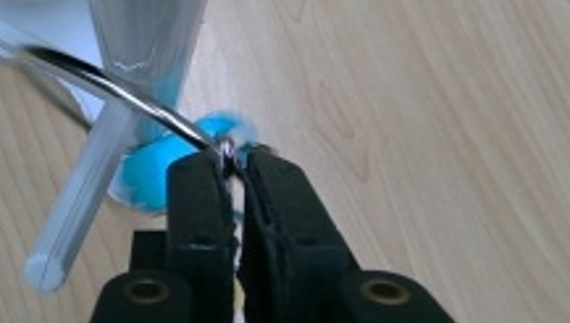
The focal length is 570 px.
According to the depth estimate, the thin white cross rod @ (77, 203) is 0.10 meters from the camera.
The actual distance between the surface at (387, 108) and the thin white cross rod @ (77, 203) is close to 0.27 meters.
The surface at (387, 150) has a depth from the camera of 0.34 meters.
